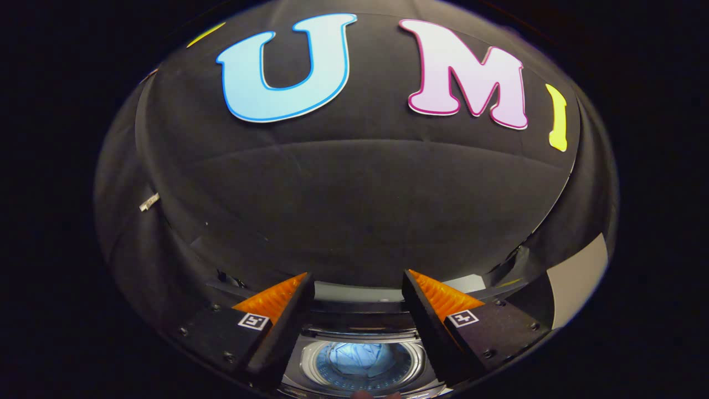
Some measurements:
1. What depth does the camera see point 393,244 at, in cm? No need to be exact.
It's about 58 centimetres away.
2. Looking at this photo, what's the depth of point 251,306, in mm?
The camera is 81 millimetres from point 251,306.
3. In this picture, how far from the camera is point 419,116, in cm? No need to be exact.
31 centimetres.
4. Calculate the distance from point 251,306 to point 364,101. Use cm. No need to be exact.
approx 38 centimetres
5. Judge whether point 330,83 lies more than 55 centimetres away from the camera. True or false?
false
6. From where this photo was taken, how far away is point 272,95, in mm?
That's 273 millimetres.
